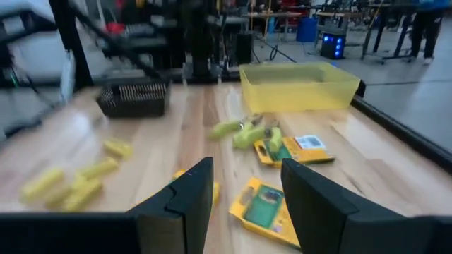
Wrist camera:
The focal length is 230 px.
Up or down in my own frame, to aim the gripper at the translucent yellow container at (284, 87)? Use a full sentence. To aim directly at the translucent yellow container at (284, 87), the end effector must shift, in its own frame, down.
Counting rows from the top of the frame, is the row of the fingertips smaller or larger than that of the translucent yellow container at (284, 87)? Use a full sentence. The row number is larger for the fingertips.
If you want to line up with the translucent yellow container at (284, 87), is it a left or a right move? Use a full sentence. In this image, the translucent yellow container sits on the gripper's right.
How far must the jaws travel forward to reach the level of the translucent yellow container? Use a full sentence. Ignoring sideways offset, the translucent yellow container is ahead of the fingertips along the tool axis by 0.400 meters.
